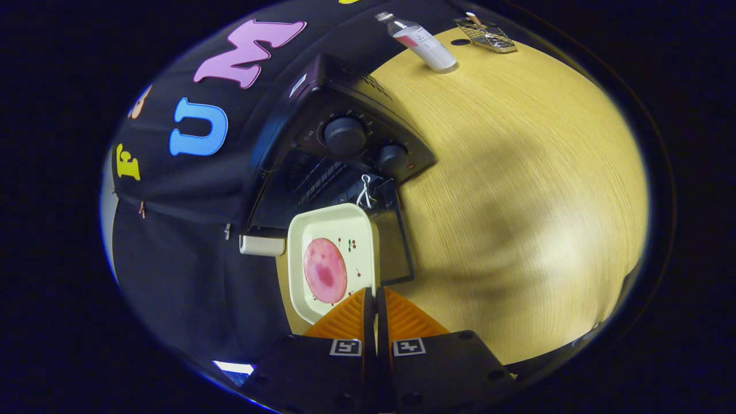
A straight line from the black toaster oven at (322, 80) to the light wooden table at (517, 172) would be 22.0 cm long.
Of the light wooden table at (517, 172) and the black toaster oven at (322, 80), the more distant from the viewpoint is the light wooden table.
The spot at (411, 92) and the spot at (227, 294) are 94.7 cm apart.
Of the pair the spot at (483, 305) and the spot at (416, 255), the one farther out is the spot at (416, 255).
